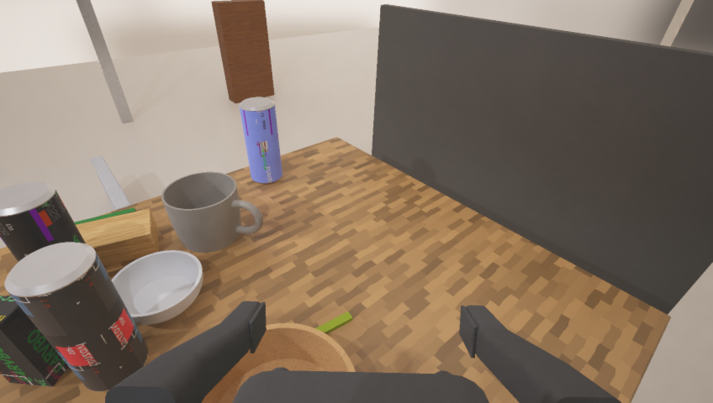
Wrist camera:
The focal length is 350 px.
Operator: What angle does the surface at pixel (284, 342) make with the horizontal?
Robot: 89 degrees
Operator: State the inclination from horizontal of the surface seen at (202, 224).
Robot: 88 degrees
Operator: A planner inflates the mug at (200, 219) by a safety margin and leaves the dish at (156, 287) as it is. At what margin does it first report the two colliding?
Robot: 26 millimeters
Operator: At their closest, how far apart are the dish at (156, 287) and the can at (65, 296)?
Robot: 5 millimeters
